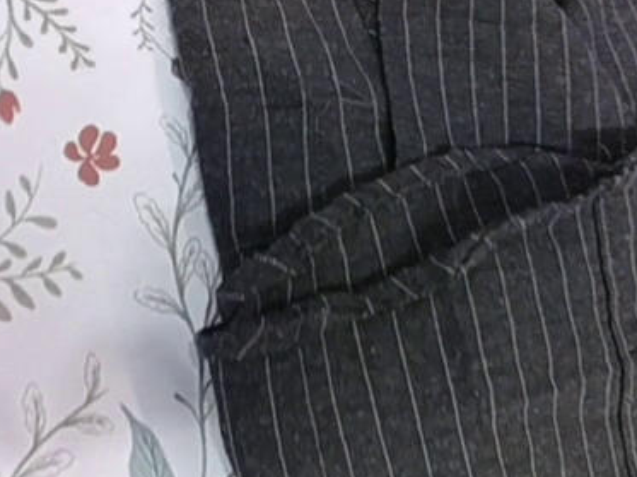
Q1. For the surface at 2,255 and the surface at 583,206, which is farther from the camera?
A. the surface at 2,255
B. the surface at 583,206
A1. B

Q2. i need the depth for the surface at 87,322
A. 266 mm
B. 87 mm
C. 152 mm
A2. C

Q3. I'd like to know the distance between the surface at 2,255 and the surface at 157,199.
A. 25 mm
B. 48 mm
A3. B

